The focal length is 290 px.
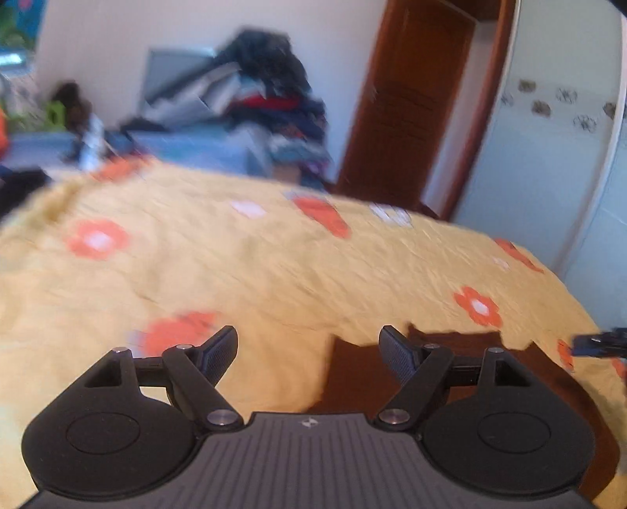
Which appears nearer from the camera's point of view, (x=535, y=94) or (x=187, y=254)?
(x=187, y=254)

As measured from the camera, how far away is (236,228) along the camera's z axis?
43.1 centimetres

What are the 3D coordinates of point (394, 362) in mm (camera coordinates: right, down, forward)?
(36, 43, 116)

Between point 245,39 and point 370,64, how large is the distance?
102.0 cm

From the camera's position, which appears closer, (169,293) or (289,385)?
(289,385)

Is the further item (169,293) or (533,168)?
(533,168)

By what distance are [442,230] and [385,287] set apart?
14.09 inches

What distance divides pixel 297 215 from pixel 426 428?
0.49 meters

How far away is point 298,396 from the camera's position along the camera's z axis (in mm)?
226

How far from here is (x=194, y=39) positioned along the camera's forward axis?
1635 mm

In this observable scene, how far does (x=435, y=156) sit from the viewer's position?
8.056 feet

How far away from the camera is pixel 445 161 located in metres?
2.37

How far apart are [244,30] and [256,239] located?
6.330ft

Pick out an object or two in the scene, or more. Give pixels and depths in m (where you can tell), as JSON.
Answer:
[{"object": "brown wooden door", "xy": [407, 102], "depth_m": 2.143}, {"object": "white wardrobe", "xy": [549, 137]}, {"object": "small brown garment", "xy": [352, 376], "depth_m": 0.256}]

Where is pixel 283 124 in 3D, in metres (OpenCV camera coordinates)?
(-0.165, -0.886, 1.766)

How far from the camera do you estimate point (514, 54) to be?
95.4 cm

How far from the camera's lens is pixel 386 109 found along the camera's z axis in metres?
2.16

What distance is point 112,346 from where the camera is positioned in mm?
209
